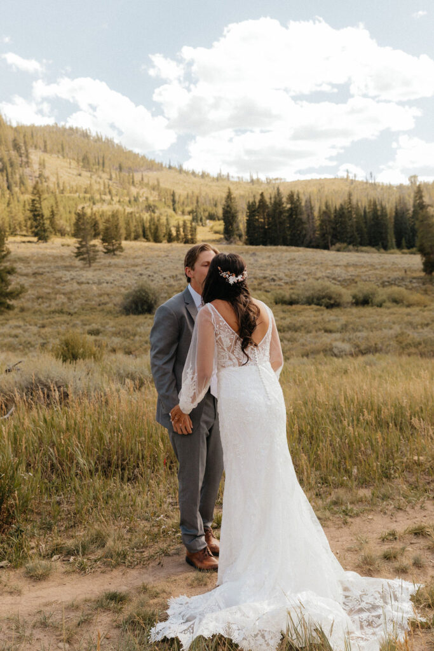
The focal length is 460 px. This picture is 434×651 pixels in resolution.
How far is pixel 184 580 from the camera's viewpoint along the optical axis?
325cm

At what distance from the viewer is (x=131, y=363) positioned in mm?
10070

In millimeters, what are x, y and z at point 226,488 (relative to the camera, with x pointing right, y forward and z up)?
(59, 2840, -1001)

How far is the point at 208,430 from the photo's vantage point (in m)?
3.45

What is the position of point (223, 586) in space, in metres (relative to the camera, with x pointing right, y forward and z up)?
(0.04, 2.59, -1.46)

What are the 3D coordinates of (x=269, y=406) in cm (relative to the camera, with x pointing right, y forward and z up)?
(32, 281, -49)

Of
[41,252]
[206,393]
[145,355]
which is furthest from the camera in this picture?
[41,252]

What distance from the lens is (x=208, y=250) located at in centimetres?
329

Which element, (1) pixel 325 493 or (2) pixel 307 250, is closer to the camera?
(1) pixel 325 493

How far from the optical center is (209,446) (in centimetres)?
347

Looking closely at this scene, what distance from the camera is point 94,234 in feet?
215

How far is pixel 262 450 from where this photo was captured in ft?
9.12

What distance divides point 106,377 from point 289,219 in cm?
7481

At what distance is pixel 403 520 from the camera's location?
4.04 m

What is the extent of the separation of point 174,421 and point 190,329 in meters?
0.66

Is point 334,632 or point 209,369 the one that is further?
point 209,369

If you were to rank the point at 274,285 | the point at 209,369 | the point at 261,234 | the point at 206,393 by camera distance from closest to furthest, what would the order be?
the point at 209,369, the point at 206,393, the point at 274,285, the point at 261,234

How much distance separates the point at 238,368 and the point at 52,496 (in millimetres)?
2560

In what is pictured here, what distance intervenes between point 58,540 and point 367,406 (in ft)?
13.6

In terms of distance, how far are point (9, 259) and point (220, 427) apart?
50.5 metres

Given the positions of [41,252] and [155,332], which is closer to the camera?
[155,332]

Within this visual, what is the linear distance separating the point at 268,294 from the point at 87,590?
88.2 feet

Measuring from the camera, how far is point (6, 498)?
155 inches
